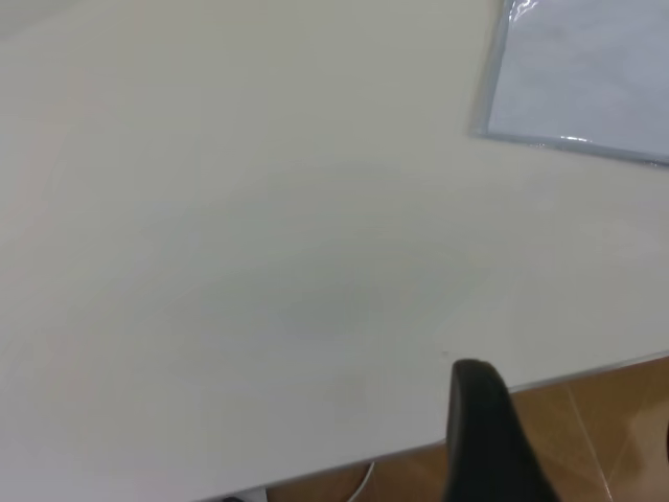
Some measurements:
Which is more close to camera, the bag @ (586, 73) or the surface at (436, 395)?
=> surface at (436, 395)
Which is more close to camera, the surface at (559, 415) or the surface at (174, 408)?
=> surface at (174, 408)
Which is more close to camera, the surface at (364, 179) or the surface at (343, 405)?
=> surface at (343, 405)
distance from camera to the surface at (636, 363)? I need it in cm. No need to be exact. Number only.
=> 47
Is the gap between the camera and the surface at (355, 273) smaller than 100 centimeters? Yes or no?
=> yes
